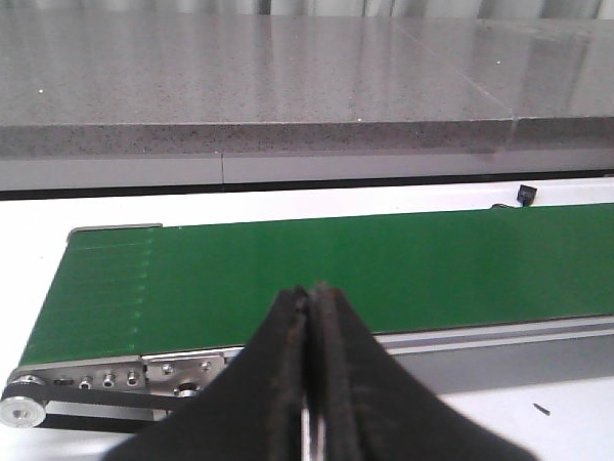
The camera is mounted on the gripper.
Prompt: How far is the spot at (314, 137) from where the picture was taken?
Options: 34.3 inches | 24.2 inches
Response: 24.2 inches

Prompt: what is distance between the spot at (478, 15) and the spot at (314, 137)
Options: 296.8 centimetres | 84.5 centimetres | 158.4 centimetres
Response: 84.5 centimetres

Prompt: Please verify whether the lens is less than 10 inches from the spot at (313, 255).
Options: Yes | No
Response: No

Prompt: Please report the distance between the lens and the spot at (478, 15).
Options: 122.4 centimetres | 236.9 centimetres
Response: 122.4 centimetres

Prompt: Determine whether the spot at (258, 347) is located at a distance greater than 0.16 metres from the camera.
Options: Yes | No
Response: No

